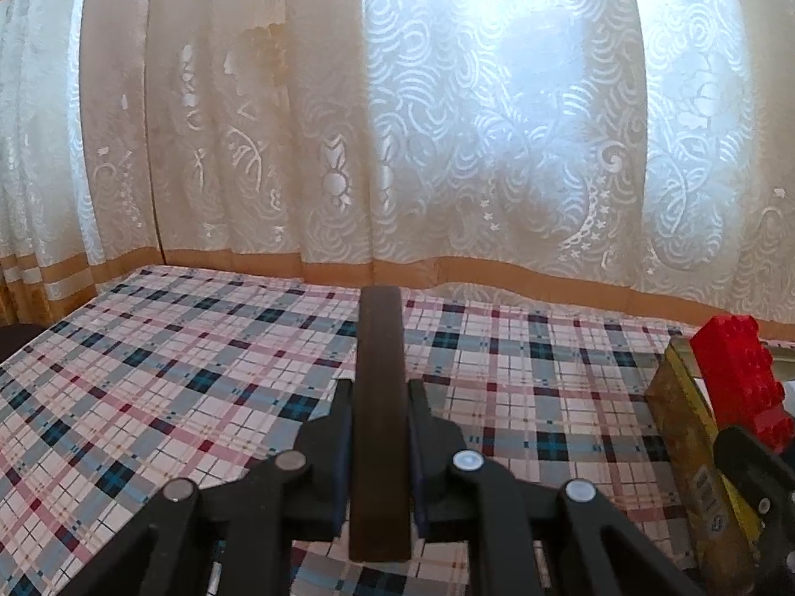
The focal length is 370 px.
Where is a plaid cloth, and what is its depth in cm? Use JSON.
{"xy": [194, 374], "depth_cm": 26.1}
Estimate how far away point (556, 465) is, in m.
0.185
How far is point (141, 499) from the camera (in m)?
0.153
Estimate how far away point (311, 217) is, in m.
0.376
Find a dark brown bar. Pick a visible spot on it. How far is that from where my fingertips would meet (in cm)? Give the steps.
Where the fingertips would meet: at (378, 394), depth ~ 13.1 cm
Dark brown bar: at (381, 444), depth ~ 9.6 cm
Ahead = object depth - fingertip depth = 9.6 - 13.1 = -3.5 cm
Right of the fingertips ~ 0.1 cm
Down from the fingertips ~ 0.5 cm
Straight-line distance = sqrt(ahead**2 + right**2 + down**2) = sqrt((-3.5)**2 + 0.1**2 + 0.5**2) = 3.5 cm
